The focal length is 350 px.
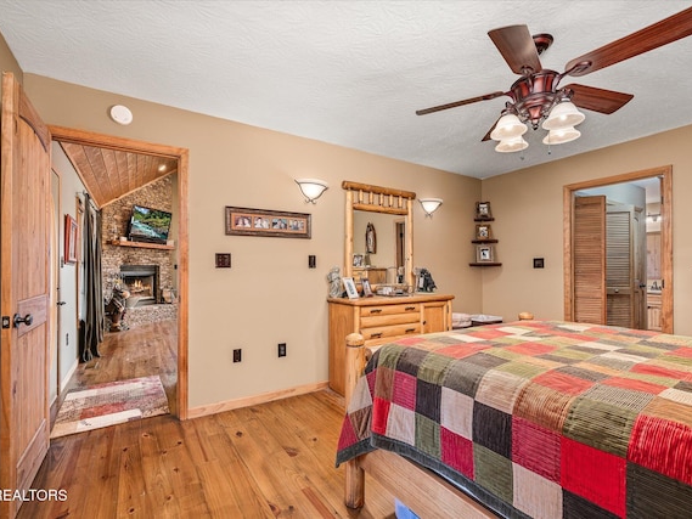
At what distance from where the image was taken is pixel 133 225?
7.15m

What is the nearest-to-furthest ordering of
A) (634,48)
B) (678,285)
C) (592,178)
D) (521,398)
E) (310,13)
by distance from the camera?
1. (521,398)
2. (634,48)
3. (310,13)
4. (678,285)
5. (592,178)

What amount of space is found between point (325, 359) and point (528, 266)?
9.21 ft

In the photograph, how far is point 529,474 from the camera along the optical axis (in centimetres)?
97

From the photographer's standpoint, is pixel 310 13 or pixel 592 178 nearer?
pixel 310 13

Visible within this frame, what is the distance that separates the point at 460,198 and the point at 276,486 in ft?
13.0

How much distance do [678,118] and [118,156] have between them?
604cm

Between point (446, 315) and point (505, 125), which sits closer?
point (505, 125)

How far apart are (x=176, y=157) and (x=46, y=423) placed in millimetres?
2046

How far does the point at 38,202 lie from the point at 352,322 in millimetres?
2320

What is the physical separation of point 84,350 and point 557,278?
231 inches

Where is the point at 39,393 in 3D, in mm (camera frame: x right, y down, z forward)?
(-1857, 811, 2096)

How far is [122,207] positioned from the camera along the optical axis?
281 inches

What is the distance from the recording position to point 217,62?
217cm

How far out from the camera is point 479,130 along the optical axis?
10.6 ft

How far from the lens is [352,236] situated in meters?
3.65

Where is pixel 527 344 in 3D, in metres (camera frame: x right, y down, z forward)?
(0.81, 0.38, 1.53)

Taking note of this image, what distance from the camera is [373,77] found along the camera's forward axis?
2316mm

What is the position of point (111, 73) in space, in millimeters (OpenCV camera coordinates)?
(-1547, -1227, 2279)

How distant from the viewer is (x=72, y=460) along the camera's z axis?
7.03ft

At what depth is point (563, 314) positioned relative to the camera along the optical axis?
3990 millimetres

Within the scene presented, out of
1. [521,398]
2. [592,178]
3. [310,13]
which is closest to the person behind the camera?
[521,398]

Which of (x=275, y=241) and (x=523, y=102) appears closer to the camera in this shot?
(x=523, y=102)
